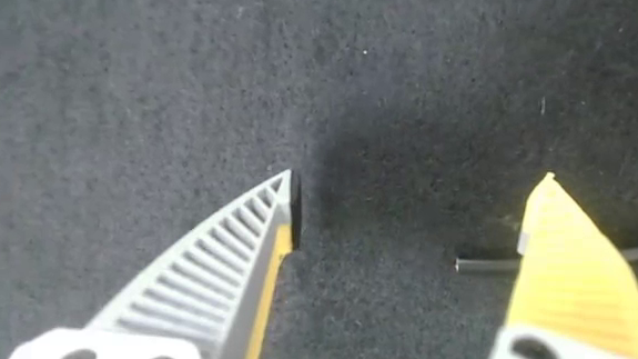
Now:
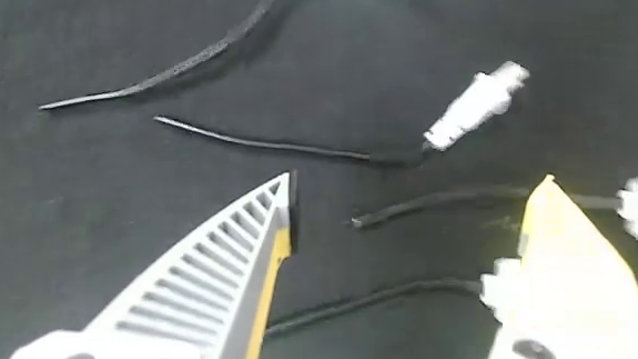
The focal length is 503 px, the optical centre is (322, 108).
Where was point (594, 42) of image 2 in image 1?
out of view
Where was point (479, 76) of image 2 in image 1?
out of view
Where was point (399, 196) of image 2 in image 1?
out of view
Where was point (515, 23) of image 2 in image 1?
out of view
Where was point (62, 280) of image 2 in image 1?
[248, 129]
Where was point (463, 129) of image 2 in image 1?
out of view
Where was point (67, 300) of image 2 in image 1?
[255, 159]
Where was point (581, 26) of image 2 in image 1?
out of view
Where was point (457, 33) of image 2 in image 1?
out of view
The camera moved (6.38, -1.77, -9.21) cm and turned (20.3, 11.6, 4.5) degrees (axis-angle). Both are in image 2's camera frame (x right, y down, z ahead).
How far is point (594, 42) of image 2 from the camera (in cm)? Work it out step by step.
In image 1: out of view, so can't triangulate
Estimated depth ≈ 26.8 cm
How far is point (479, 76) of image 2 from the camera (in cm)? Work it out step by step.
In image 1: out of view, so can't triangulate
Estimated depth ≈ 25.4 cm
